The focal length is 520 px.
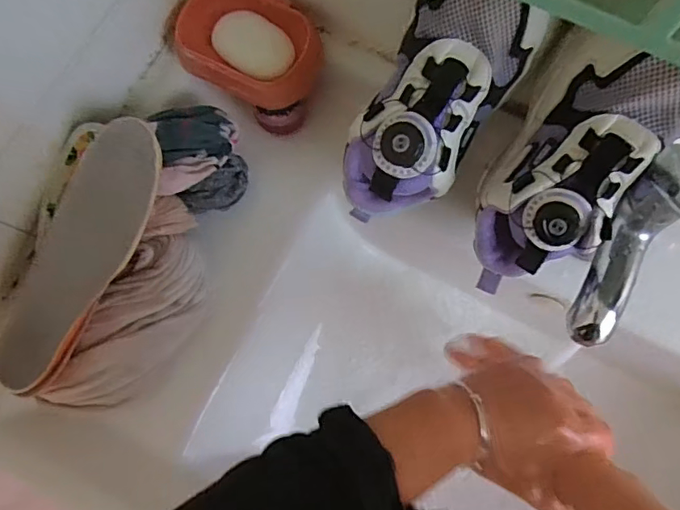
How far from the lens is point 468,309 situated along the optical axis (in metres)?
0.581

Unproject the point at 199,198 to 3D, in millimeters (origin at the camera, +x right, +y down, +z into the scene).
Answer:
(-121, -49, 456)

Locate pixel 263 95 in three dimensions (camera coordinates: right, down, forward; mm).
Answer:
(-65, -137, 450)

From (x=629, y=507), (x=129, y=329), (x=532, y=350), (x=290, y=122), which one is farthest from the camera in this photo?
(x=532, y=350)

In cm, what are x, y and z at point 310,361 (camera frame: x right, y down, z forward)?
(-2.9, 10.4, 51.8)

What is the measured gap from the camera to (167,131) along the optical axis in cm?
42.9

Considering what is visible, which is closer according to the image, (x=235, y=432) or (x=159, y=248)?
(x=159, y=248)

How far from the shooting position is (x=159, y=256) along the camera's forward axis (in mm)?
437

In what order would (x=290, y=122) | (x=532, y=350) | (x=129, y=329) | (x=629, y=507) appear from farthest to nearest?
(x=532, y=350), (x=290, y=122), (x=129, y=329), (x=629, y=507)

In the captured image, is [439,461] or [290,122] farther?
[290,122]

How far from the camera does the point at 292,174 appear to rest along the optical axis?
493 millimetres

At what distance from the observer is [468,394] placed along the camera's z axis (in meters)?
0.369

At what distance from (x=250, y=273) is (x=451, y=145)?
8.89 inches

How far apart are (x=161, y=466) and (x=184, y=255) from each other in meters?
0.178

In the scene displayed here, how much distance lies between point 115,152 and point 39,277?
4.79 inches

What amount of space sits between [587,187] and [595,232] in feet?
0.100

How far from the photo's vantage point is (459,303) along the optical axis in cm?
58.2

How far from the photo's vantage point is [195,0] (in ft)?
1.468

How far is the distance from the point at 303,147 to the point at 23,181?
0.229 metres

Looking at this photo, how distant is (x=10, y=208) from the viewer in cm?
41.2

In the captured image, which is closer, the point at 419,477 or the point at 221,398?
the point at 419,477

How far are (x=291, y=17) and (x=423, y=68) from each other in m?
0.185

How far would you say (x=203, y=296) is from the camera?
0.460 m
